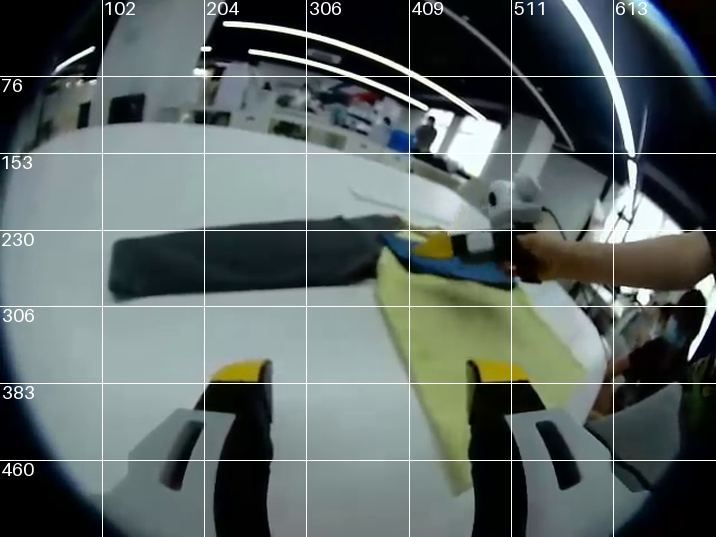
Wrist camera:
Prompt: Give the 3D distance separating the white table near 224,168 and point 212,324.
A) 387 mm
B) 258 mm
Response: A

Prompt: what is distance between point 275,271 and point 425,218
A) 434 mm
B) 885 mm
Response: A

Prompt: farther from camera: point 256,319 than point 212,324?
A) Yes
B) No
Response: A

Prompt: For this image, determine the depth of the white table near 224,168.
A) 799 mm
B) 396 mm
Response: B

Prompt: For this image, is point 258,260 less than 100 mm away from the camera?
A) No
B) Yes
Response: A

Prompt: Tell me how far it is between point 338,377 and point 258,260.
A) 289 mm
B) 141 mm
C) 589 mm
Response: B

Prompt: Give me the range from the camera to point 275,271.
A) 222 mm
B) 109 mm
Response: A

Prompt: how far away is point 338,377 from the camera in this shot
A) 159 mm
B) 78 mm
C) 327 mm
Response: A

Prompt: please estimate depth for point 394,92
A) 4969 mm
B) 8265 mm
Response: A

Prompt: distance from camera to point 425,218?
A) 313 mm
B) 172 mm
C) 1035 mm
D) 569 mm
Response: D

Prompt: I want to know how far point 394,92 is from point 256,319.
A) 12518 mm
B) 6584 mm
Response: B

